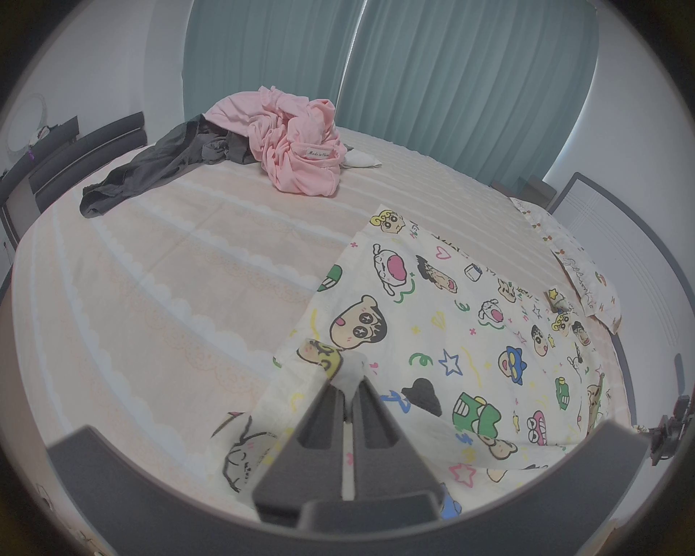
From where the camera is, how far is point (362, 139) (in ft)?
2.484

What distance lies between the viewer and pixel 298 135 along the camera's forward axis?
24.3cm

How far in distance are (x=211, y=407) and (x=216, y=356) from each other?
0.114ft

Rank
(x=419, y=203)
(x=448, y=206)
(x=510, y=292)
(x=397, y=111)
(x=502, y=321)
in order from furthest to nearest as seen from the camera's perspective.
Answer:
(x=397, y=111) → (x=448, y=206) → (x=419, y=203) → (x=510, y=292) → (x=502, y=321)

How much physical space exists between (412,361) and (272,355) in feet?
0.342

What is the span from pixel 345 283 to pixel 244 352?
0.324ft

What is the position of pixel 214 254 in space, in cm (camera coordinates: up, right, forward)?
(2.4, -13.2, 16.2)

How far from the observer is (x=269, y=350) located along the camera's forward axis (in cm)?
11.9

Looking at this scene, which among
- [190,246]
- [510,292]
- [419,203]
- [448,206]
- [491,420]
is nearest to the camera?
[491,420]

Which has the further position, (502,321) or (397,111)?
(397,111)

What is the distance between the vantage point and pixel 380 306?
0.161m

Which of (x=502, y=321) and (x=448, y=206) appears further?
(x=448, y=206)

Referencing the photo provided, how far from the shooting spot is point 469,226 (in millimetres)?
349

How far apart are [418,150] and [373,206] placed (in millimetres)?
1258

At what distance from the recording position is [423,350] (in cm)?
14.3

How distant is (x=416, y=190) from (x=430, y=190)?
62mm

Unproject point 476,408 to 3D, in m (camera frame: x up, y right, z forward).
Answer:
(-0.109, 0.107, 0.116)

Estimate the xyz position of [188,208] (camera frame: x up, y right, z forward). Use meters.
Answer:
(0.094, -0.214, 0.197)

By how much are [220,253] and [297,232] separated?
8.5cm

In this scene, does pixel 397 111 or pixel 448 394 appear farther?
pixel 397 111

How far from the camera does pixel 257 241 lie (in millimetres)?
186

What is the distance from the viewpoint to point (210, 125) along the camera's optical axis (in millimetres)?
295

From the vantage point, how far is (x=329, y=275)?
171 mm
